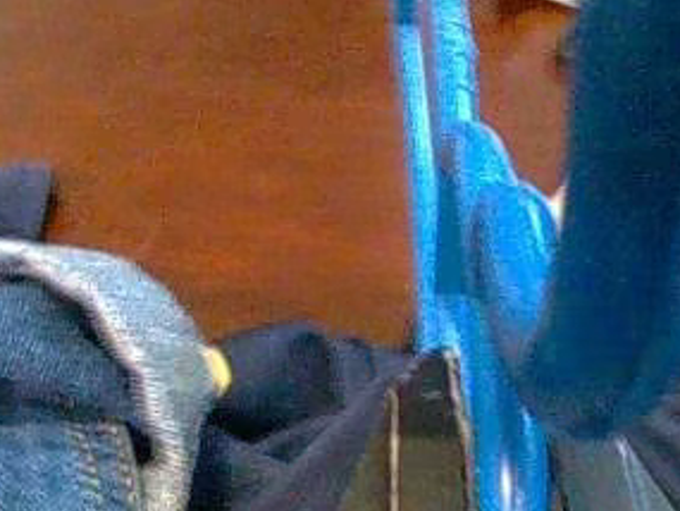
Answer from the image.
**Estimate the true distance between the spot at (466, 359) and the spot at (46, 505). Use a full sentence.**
The distance of the spot at (466, 359) from the spot at (46, 505) is about 9.4 cm.

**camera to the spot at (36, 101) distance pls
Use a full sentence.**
The range from the camera to the spot at (36, 101) is 46.6 cm.

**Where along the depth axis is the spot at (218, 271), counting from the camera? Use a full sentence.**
The spot at (218, 271) lies at roughly 37.3 cm from the camera.

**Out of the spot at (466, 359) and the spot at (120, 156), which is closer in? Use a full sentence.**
Of the spot at (120, 156) and the spot at (466, 359), the one nearer the lens is the spot at (466, 359).

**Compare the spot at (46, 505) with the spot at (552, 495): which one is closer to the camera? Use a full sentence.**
Of the spot at (46, 505) and the spot at (552, 495), the lower depth value goes to the spot at (552, 495).

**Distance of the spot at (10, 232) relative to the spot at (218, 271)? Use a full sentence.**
The spot at (218, 271) and the spot at (10, 232) are 8.4 cm apart.

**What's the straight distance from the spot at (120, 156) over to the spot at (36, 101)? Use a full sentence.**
The estimated distance from the spot at (36, 101) to the spot at (120, 156) is 6.3 cm.

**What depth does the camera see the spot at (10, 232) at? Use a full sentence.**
Measured from the camera, the spot at (10, 232) is 39.0 cm away.

